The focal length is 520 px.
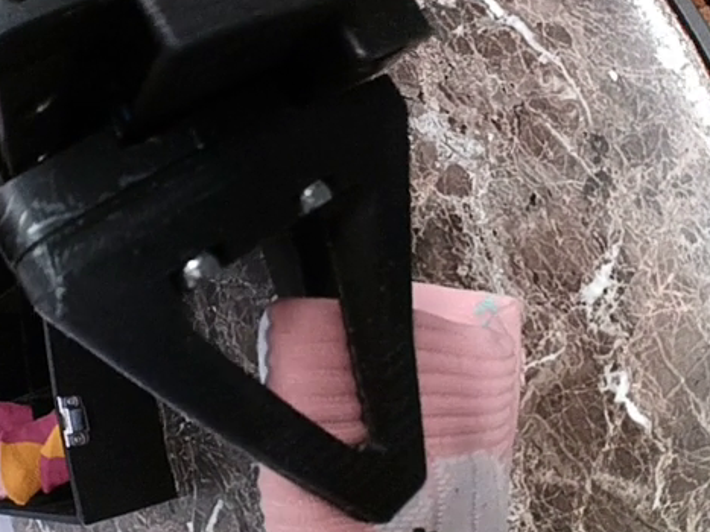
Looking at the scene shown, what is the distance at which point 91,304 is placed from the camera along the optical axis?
0.187 ft

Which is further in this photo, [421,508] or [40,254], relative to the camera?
[421,508]

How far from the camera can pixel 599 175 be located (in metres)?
0.202

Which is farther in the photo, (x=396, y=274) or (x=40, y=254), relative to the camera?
(x=396, y=274)

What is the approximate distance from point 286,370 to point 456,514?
5.1 cm

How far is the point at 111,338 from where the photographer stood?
0.195ft

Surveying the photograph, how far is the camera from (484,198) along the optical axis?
0.228 m

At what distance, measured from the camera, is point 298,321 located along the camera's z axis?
0.313ft

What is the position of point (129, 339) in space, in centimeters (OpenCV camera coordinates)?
(-2.8, 0.9, 6.1)

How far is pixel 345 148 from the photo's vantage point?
80mm

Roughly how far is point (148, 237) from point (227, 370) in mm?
23

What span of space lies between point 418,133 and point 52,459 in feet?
0.963

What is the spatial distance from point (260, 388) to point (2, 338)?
1.351ft

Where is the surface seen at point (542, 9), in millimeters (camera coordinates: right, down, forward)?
(90, -120, 216)

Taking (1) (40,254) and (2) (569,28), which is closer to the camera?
(1) (40,254)

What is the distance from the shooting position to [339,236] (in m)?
0.089

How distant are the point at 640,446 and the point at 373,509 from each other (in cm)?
15.1

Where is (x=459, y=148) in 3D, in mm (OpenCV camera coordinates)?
(49, -54, 235)

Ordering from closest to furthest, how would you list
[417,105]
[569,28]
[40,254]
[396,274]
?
[40,254] → [396,274] → [569,28] → [417,105]

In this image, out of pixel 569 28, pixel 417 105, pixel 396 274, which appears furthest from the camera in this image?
pixel 417 105

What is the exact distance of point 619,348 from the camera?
0.635 ft

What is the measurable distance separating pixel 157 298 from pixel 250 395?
0.022 m

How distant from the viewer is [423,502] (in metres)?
0.099
